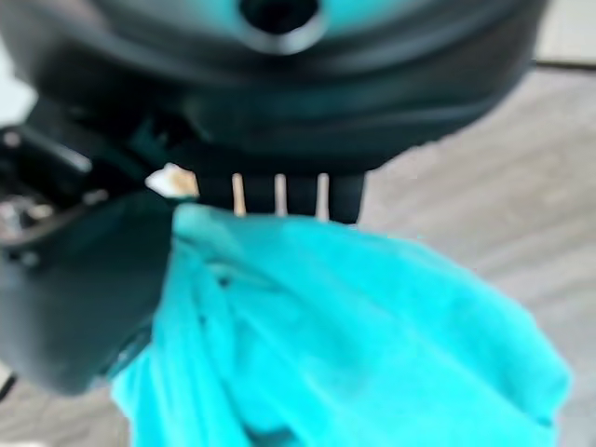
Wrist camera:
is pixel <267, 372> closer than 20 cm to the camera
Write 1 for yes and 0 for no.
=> 1
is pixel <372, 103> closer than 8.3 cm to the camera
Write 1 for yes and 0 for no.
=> 1
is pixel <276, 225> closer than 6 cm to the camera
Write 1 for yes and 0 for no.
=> 0
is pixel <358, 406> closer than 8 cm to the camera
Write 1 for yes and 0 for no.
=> 0
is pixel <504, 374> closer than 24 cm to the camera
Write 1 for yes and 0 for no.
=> 1
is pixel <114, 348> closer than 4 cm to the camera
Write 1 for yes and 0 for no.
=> 0
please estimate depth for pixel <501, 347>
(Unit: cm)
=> 14.1 cm
